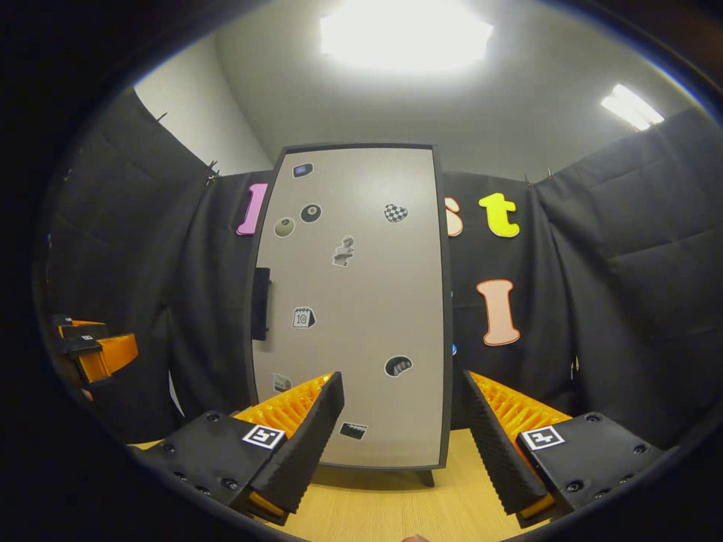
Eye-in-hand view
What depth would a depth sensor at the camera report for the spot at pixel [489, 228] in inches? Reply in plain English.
It's about 37.1 inches away.

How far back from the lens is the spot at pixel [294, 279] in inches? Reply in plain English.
Estimated at 17.1 inches.

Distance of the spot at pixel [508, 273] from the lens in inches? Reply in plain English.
It's 34.4 inches away.

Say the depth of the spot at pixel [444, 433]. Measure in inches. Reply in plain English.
Approximately 12.9 inches.

